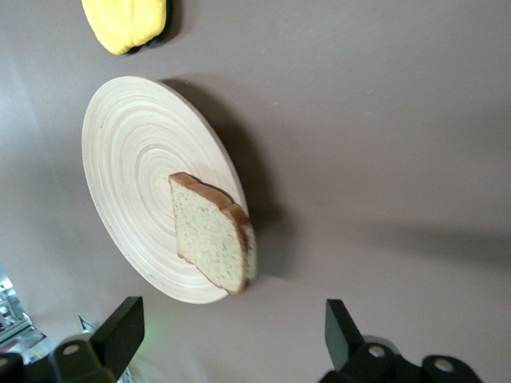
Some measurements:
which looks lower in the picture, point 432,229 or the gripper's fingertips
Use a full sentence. The gripper's fingertips are lower in the picture.
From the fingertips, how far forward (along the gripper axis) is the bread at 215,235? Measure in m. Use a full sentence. The remaining forward travel before the fingers are even with the bread at 215,235 is 0.15 m.
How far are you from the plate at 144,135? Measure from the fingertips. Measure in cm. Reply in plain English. Straight-line range from the fingertips to the plate at 144,135: 28 cm.
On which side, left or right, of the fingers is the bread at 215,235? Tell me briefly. The bread at 215,235 lies to the gripper's left.
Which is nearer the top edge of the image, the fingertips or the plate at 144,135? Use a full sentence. The plate at 144,135 is nearer the top of the image than the fingertips.
